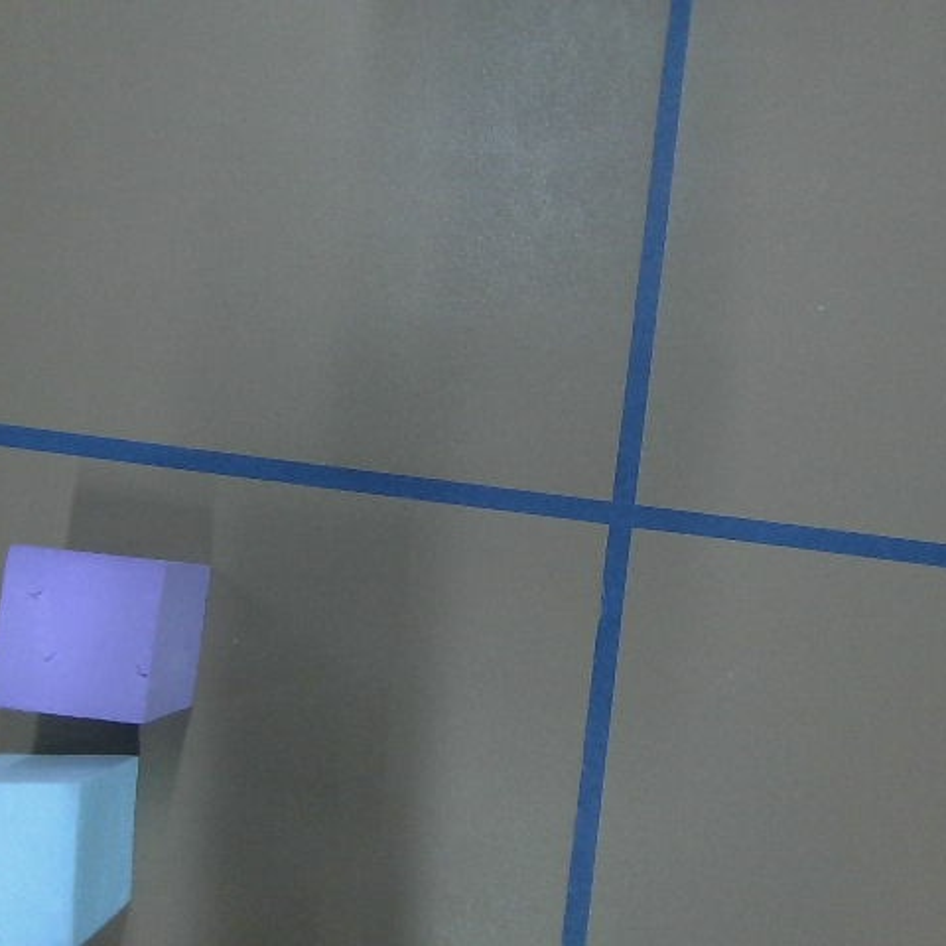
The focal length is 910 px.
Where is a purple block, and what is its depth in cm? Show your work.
Location: (99, 631)
Opposite edges: (87, 715), (105, 555)
Size in pixels = sqrt((105 - 87)**2 + (715 - 555)**2) = 161 px
Actual size ~ 5.9 cm
Distance = focal length * actual size / size in pixels = 910 * 5.9 / 161 = 33.3 cm
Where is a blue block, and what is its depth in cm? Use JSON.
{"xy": [24, 836], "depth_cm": 32.6}
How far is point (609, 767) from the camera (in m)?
0.385
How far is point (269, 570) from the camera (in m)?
0.400
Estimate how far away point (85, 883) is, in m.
0.335
